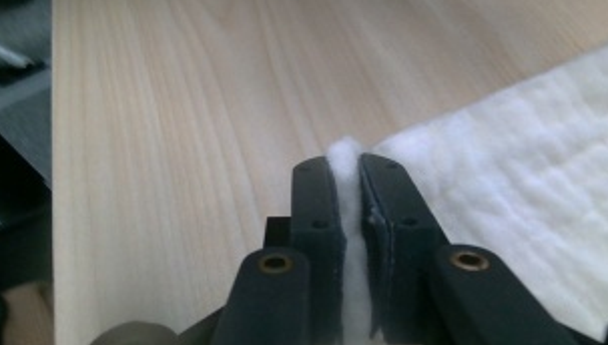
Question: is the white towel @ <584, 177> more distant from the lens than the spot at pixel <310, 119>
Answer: nope

